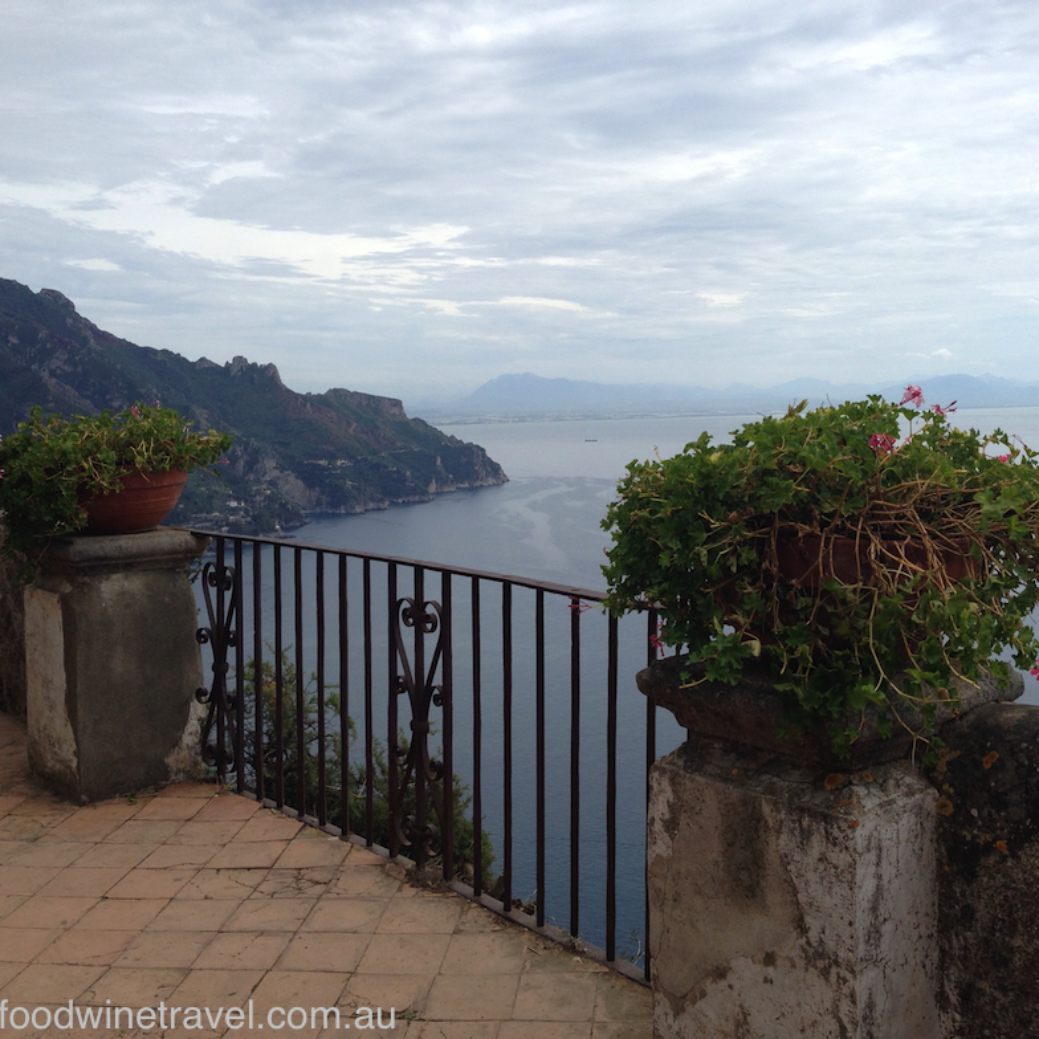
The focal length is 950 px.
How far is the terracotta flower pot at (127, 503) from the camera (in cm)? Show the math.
Endpoints: (80, 501), (180, 495)
Physical size ~ 36.0 cm
Size in the image = sqrt((180 - 80)**2 + (501 - 495)**2) = 100 px
Distance from the camera = focal length * physical size / size in the image = 950 * 36.0 / 100 = 342.0 cm
